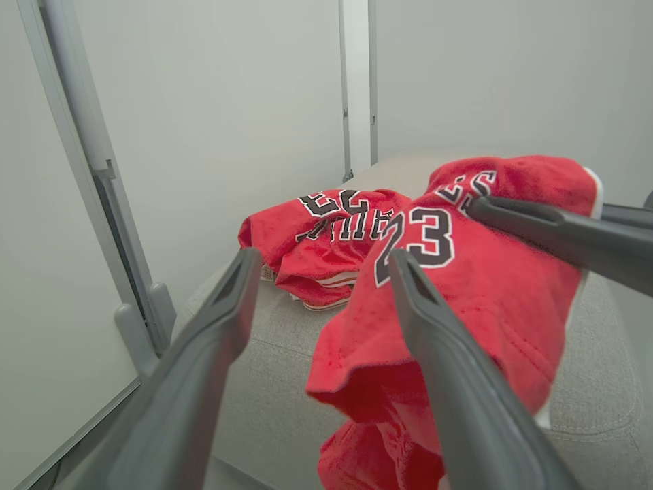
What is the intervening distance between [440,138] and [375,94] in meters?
0.288

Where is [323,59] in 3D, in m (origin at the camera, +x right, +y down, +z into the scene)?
(-0.010, -0.656, 1.153)

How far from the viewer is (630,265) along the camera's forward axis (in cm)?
10.1

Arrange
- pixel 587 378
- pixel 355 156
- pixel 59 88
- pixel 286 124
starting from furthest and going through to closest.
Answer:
pixel 355 156, pixel 286 124, pixel 59 88, pixel 587 378

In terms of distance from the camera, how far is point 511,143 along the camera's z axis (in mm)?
1048

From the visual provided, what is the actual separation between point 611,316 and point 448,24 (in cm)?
100.1

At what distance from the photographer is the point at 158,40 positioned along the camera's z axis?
0.618 meters

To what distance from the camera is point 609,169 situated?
0.945 meters

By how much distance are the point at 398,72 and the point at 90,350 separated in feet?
3.822

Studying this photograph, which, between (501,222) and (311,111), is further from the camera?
(311,111)

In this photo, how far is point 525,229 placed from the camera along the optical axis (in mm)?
118

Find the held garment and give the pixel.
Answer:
(485, 299)

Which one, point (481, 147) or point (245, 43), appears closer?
point (245, 43)

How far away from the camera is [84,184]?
547mm

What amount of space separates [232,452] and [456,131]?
3.623 ft

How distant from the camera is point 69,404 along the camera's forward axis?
1.862 feet

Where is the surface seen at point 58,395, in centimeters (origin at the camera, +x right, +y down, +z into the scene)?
(-44.3, 24.9, 55.0)

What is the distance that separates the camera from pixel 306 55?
1058mm
